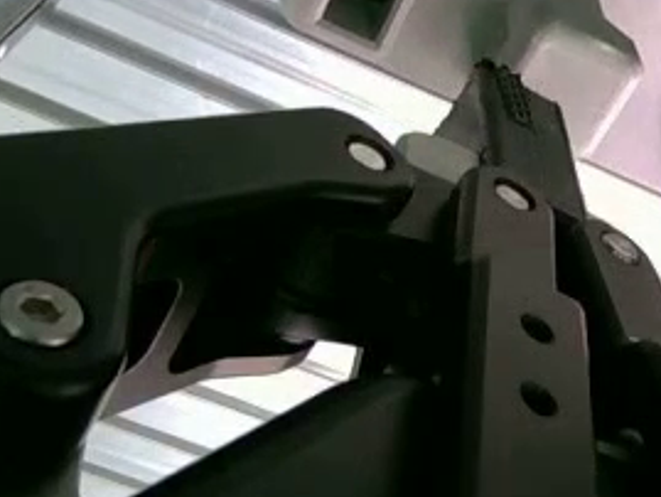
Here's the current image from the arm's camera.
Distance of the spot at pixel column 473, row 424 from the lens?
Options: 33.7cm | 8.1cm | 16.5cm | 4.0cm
8.1cm
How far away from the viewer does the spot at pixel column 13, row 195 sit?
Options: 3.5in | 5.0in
3.5in
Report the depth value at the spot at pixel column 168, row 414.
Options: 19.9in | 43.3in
19.9in
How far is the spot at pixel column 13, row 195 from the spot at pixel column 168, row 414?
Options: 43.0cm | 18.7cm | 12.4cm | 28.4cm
43.0cm
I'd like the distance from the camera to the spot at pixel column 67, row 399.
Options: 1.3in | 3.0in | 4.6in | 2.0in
3.0in
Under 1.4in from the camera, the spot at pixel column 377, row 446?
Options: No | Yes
No
